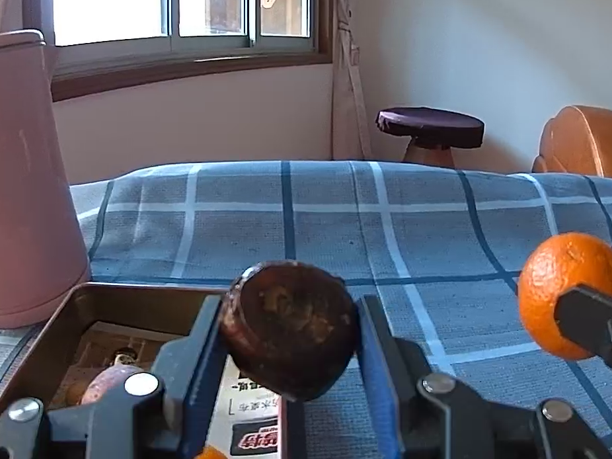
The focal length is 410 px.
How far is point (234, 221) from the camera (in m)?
0.416
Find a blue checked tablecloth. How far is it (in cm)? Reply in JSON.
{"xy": [336, 216], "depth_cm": 42.3}
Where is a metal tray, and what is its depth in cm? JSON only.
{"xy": [65, 315], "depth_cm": 23.5}
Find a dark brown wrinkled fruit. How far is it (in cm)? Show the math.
Location: (290, 335)
Edge pixels: (230, 286), (349, 363)
Span in the image = sqrt((349 - 230)^2 + (363 - 286)^2) = 142 px
True span: about 3.8 cm
Distance from the camera = focal length * true span / span in the image = 410 * 3.8 / 142 = 11.0 cm
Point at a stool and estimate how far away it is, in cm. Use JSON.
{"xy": [429, 133], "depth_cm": 198.0}
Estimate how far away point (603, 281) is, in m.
0.102
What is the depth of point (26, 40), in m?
0.237
